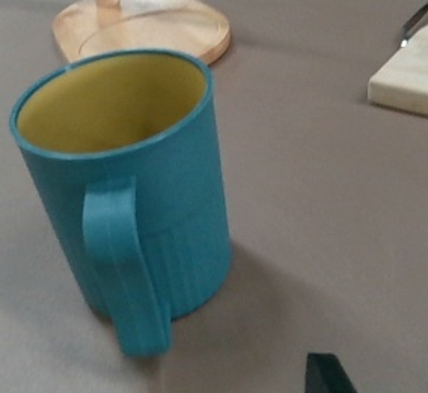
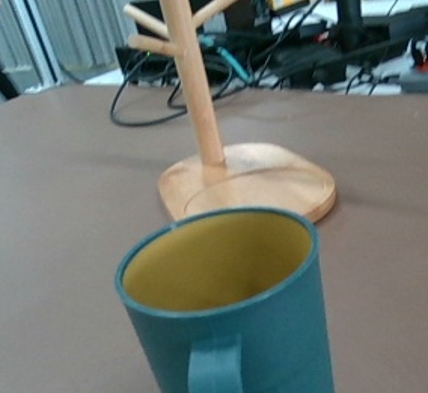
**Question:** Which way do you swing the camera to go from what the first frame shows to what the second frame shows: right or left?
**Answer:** left

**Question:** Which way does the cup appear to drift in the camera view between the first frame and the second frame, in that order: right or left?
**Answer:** right

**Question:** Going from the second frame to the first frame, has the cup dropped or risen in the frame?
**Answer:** risen

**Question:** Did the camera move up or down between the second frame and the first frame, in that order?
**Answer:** down

